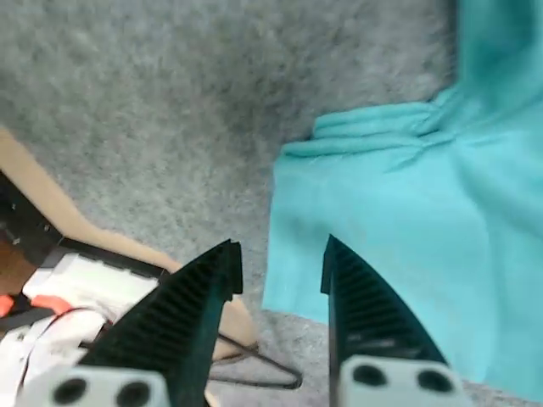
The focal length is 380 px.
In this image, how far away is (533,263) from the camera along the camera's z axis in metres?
0.141

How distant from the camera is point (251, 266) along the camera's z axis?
18.1 centimetres

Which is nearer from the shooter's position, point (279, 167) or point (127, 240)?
point (279, 167)

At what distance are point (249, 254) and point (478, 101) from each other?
4.27 inches

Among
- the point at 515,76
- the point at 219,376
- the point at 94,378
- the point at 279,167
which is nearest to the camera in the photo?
the point at 94,378

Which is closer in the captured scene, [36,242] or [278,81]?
[278,81]

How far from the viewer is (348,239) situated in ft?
0.505

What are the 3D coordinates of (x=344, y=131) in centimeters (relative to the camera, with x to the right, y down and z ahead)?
(2.5, -2.1, 12.1)

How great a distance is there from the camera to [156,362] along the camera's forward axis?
0.266 feet

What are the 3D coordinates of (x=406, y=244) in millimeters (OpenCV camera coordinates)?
(54, 18, 149)

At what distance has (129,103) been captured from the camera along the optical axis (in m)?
0.130

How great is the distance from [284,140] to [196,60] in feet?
0.122

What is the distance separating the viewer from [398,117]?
114mm

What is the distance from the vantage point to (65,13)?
0.369 ft

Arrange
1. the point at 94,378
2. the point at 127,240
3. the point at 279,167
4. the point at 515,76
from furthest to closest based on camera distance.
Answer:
the point at 127,240 > the point at 279,167 > the point at 515,76 > the point at 94,378

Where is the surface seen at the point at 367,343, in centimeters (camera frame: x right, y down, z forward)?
(2.3, 3.2, 8.5)

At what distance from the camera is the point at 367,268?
0.115 metres

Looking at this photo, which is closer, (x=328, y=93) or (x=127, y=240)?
(x=328, y=93)

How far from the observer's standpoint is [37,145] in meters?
0.154

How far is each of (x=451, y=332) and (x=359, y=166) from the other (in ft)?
0.338

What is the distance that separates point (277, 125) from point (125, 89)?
5.2 cm

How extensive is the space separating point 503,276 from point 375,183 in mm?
67
